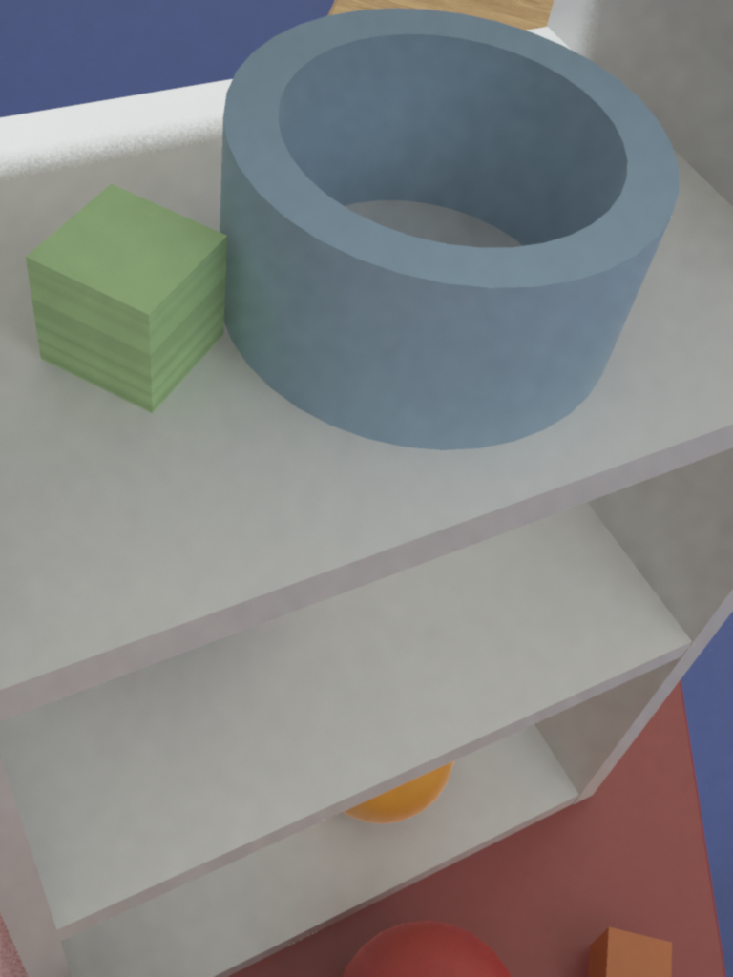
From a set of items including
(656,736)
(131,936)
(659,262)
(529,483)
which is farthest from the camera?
(656,736)

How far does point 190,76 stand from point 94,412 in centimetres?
206.2

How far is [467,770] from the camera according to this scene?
1.652 ft

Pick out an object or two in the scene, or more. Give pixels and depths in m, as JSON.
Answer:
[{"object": "block", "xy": [129, 296], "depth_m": 0.216}]

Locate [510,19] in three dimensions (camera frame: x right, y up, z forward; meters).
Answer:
(0.199, 0.649, 1.504)

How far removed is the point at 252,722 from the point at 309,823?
0.120 ft

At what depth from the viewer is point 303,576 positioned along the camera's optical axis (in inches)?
8.52

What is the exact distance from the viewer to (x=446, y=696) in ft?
1.20

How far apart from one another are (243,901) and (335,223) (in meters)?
0.34

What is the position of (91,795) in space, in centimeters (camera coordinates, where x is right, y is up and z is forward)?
(-8.3, -9.3, 32.9)

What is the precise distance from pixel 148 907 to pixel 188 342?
0.30m

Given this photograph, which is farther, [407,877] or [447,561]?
[407,877]

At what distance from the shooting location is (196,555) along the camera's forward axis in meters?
0.22

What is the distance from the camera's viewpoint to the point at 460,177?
286mm

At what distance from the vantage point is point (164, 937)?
44.2cm

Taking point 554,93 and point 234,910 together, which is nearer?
point 554,93

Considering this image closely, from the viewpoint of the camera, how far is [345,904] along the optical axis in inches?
18.09

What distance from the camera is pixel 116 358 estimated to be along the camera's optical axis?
229 millimetres
